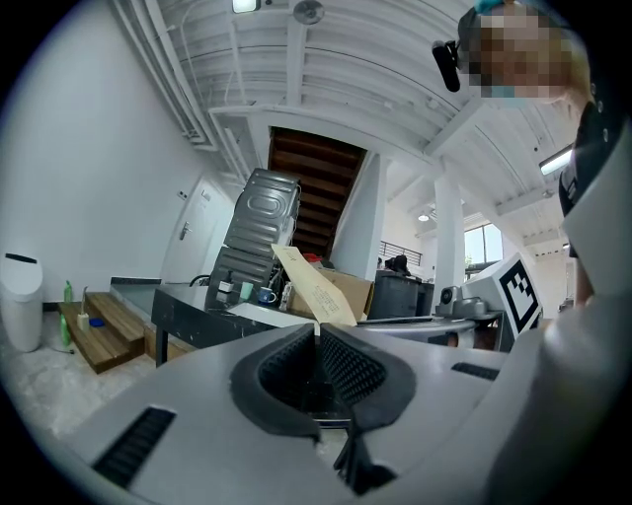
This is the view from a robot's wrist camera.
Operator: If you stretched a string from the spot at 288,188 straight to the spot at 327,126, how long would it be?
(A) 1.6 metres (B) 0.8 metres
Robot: B
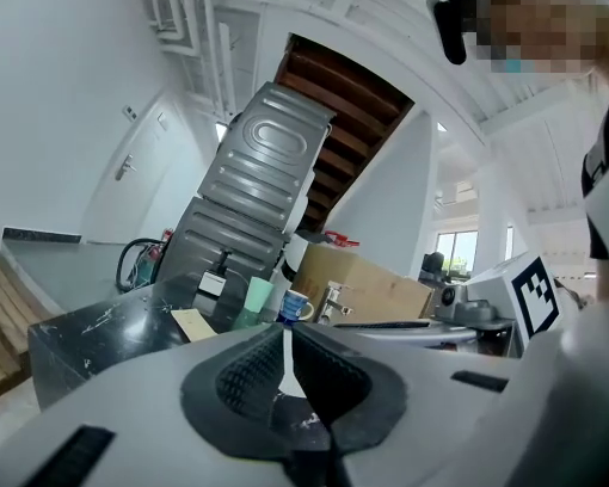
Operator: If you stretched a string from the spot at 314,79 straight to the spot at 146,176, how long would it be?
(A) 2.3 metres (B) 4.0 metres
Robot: A
